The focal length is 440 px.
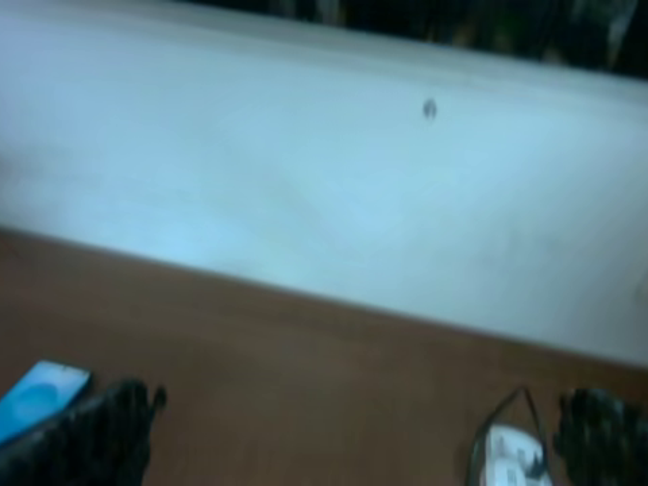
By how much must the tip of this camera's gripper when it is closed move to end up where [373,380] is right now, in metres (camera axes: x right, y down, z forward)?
(0.060, 0.151, 0.497)

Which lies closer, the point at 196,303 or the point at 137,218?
the point at 196,303

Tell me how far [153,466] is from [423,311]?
0.422m

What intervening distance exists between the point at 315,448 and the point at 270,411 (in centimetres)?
7.3

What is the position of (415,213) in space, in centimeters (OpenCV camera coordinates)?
(12.7, -4.0, 60.0)

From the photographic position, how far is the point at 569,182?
1.697 feet

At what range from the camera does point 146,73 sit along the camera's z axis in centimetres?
59.2

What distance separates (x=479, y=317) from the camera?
0.673 metres

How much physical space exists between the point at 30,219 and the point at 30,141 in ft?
0.520

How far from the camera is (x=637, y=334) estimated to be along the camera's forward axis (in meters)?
0.617

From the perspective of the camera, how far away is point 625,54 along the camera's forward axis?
44.7 centimetres

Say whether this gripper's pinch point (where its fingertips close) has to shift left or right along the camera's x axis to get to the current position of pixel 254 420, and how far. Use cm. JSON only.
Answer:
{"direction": "left", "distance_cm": 9.0}

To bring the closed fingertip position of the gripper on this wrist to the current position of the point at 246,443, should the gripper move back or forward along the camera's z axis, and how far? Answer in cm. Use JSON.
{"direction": "forward", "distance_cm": 41.6}

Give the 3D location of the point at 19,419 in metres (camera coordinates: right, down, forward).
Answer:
(-0.335, 0.195, 0.512)

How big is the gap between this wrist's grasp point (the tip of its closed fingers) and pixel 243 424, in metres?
0.481

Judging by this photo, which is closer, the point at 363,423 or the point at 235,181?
the point at 363,423

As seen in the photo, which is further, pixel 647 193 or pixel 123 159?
pixel 123 159

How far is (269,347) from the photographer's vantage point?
0.625m

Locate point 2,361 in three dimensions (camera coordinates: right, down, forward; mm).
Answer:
(-399, 147, 579)

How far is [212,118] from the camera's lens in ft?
1.978

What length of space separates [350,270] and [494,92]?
33.3cm

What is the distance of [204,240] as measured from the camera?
2.387 ft

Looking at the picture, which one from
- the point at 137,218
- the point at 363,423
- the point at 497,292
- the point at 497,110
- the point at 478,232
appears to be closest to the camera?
the point at 497,110

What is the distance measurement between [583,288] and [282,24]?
0.537 metres

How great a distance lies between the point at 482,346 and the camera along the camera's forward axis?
2.148ft

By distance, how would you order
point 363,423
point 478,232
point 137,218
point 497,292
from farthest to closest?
point 137,218, point 497,292, point 478,232, point 363,423

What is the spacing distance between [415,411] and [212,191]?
0.423 meters
